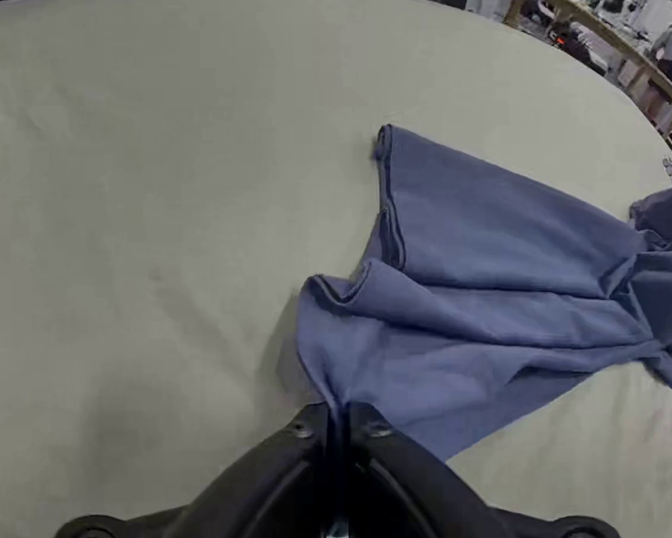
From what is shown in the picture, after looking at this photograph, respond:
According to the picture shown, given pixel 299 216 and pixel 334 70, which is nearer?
pixel 299 216

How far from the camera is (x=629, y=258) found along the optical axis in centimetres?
22.6

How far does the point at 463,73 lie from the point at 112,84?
427 mm

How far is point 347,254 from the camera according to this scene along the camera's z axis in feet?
0.66

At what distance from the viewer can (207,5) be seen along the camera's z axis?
0.37 metres

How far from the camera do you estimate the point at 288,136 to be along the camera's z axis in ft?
0.80

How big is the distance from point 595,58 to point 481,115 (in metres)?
4.36

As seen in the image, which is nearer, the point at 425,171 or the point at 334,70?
the point at 425,171

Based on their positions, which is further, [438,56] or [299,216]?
[438,56]

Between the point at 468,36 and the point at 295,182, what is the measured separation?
0.56 m

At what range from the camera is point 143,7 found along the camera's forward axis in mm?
336

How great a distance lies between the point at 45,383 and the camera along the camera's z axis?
13.3 centimetres

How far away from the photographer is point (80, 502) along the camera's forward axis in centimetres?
11.0

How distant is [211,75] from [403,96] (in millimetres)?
191

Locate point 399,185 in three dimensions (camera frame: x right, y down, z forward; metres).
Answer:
(0.041, -0.053, 0.206)

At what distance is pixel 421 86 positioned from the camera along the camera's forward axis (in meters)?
0.34

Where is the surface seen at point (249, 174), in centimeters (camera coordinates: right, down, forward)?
(-5.9, -6.4, 21.9)

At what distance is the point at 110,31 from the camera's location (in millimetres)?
286

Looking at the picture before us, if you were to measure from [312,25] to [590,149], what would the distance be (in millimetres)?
441

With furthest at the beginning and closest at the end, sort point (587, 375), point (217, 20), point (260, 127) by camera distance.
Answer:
point (217, 20) → point (260, 127) → point (587, 375)

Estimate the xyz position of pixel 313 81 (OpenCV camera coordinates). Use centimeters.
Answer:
(-2.1, -17.9, 29.0)

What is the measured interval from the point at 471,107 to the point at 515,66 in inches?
11.68

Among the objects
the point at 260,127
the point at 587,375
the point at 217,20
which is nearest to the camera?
the point at 587,375
